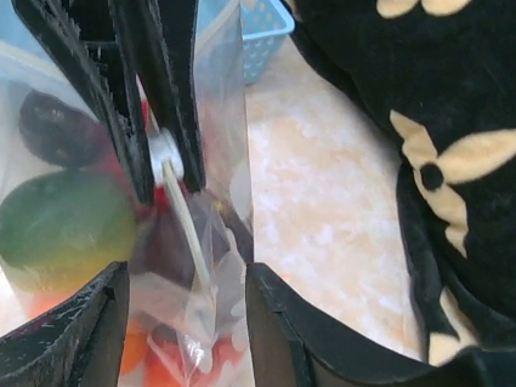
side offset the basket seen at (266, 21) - Right by 0.074 m.
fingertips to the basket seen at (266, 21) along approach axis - 0.385 m.
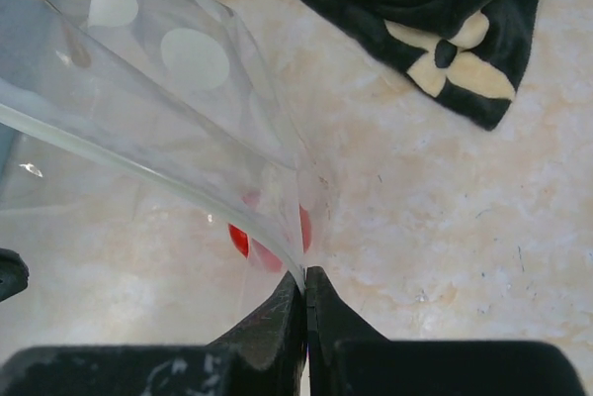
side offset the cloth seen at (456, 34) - Right by 0.129 m.
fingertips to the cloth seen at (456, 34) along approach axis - 0.266 m.
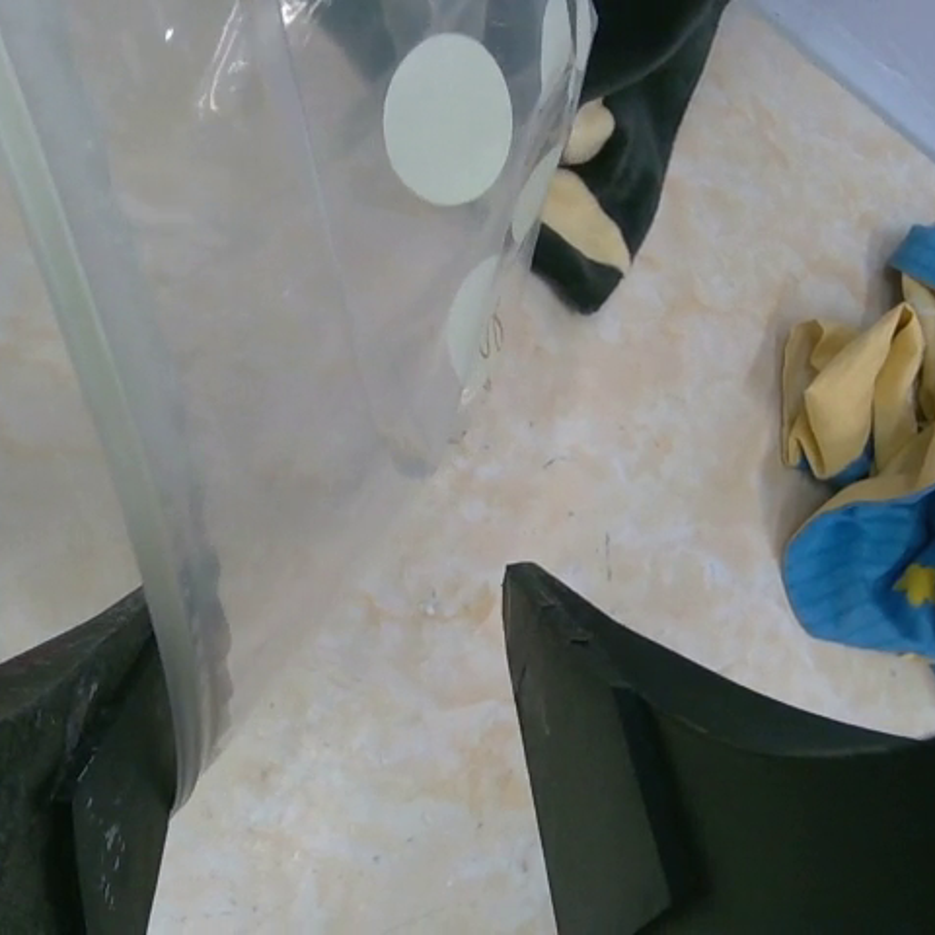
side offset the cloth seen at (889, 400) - Right by 0.277 m.
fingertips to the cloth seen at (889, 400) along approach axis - 0.207 m.
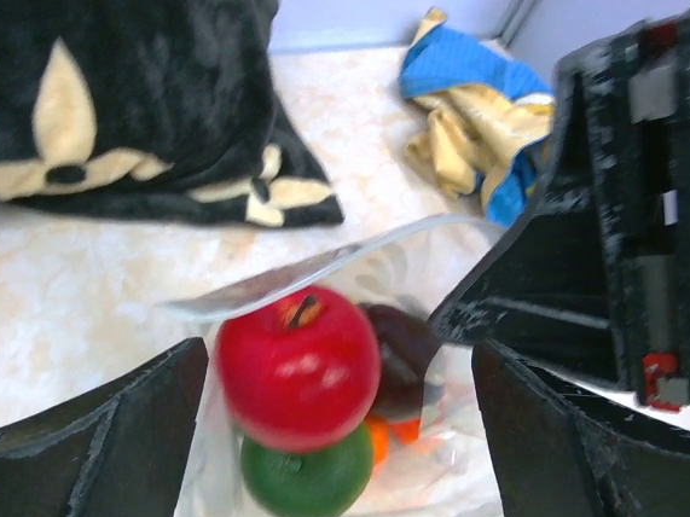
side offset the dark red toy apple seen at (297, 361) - Left by 0.018 m.
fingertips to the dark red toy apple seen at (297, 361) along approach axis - 0.025 m.
